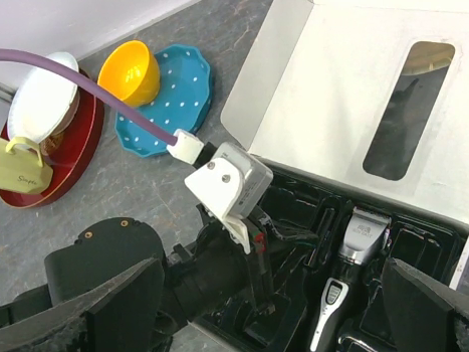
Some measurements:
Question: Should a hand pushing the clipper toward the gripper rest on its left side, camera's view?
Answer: No.

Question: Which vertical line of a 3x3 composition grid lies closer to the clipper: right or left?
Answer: Right.

